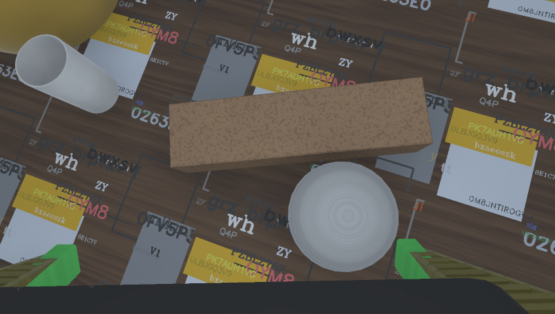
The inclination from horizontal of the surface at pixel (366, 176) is 50 deg.
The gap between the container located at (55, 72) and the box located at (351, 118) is 6 cm.
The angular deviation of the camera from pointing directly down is 11 deg.
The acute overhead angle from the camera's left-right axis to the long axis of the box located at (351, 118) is 4 deg.
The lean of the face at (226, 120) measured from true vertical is 90 deg.
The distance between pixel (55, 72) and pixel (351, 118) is 22 cm.
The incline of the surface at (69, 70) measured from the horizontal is 90 deg.
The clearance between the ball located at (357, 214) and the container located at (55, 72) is 16 cm.
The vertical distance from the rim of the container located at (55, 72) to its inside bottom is 6 cm.
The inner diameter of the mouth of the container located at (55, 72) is 3 cm.
